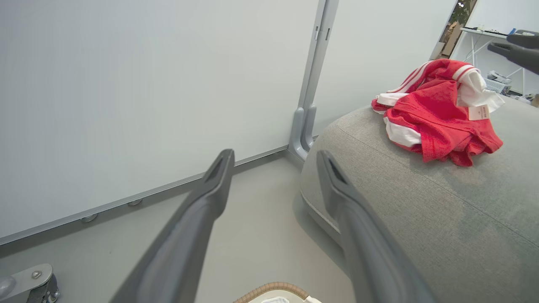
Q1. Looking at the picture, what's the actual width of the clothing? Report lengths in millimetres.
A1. 168 millimeters

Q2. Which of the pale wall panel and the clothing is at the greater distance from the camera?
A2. the pale wall panel

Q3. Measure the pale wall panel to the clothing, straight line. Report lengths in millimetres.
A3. 575 millimeters

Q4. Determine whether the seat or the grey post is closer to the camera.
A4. the seat

